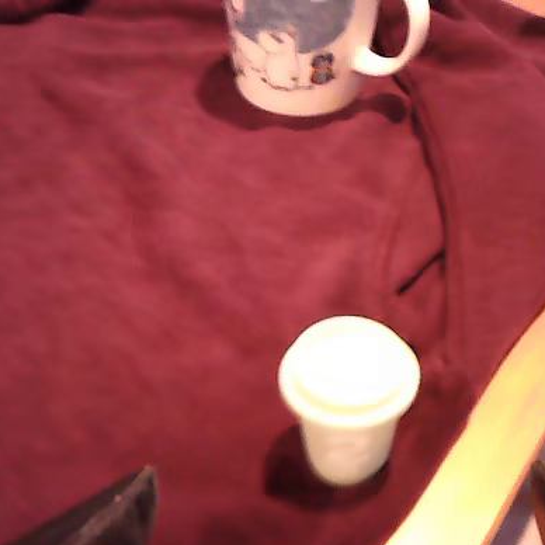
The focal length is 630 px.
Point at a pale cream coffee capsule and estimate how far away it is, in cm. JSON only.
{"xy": [349, 398], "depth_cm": 15.9}
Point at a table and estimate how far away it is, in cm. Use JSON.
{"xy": [72, 267], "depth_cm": 24.8}
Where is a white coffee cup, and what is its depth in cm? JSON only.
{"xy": [308, 54], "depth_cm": 30.7}
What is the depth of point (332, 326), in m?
0.18
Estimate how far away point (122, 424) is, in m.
0.20
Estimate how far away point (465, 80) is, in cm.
33.0
